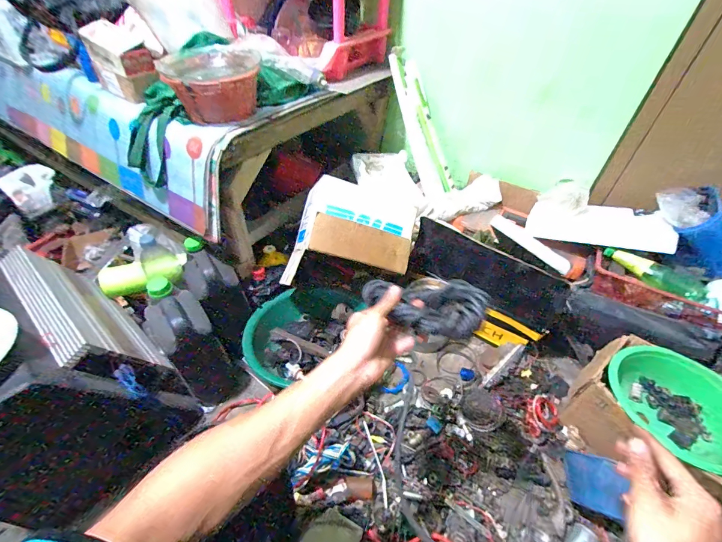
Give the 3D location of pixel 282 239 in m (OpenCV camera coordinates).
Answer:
(-0.242, -0.097, 1.023)

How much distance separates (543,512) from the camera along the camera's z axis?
0.733 meters

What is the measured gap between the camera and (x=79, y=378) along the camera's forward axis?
23.73 inches

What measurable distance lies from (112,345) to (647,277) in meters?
1.308

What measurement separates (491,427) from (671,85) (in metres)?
0.944

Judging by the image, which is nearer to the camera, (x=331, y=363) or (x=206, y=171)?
(x=331, y=363)

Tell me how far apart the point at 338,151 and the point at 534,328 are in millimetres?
777

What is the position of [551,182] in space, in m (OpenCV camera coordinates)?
(0.588, -0.274, 1.032)

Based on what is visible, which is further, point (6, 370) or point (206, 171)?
point (206, 171)

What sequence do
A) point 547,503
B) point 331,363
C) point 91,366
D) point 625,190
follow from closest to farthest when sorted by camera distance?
point 331,363 → point 91,366 → point 547,503 → point 625,190

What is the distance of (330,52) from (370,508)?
1076mm

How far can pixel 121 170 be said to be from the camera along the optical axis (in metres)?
0.810

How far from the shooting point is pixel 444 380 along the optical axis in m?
0.950

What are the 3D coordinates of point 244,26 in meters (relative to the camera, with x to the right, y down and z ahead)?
(-0.346, -0.729, 0.993)

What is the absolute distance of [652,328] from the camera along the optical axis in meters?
0.848

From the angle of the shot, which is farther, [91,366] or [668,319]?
[668,319]

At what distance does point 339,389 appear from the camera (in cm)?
37.8

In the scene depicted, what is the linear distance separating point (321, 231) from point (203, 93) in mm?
360

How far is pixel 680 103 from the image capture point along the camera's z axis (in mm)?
816

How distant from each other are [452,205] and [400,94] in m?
0.375

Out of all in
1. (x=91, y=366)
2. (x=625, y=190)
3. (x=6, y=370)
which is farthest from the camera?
(x=625, y=190)

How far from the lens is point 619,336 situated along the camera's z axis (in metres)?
0.885

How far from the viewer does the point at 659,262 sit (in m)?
0.838
